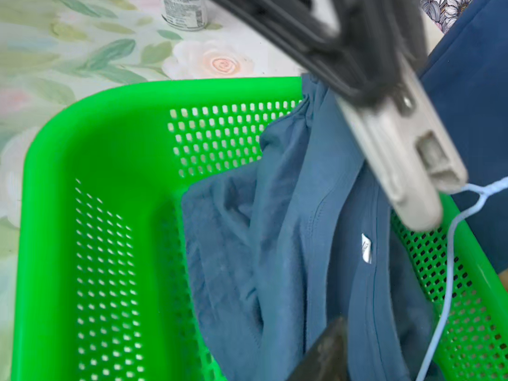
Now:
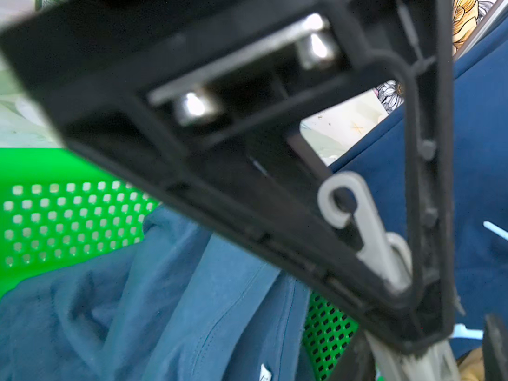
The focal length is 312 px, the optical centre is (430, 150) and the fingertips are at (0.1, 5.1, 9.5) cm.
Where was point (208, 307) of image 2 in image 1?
[315, 191]
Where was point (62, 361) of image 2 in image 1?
[226, 240]
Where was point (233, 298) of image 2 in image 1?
[331, 183]
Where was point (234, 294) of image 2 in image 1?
[332, 180]
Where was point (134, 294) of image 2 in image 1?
[262, 190]
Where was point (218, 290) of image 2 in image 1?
[320, 179]
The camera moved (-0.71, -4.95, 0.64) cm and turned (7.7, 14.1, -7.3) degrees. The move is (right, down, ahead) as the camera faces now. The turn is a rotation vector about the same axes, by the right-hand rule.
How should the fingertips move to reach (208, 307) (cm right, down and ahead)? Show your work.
In image 1: (315, 191)
Lens distortion: small, but non-square pixels can throw off triangulation
Depth by eye ~ 19.5 cm
Right of the camera ~ -13.9 cm
Down from the camera ~ 9.1 cm
From the fingertips = (right, down, depth) - fingertips = (-13.9, 9.1, 19.5) - (0.1, 5.1, 9.5) = (-14.0, 4.0, 10.0) cm
If I closed now, would that point be between the fingertips? no
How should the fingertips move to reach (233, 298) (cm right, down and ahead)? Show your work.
In image 1: (331, 183)
Lens distortion: small, but non-square pixels can throw off triangulation
Depth by eye ~ 19.9 cm
Right of the camera ~ -12.6 cm
Down from the camera ~ 8.8 cm
From the fingertips = (right, down, depth) - fingertips = (-12.6, 8.8, 19.9) - (0.1, 5.1, 9.5) = (-12.7, 3.7, 10.4) cm
If I closed now, would that point be between the fingertips? no
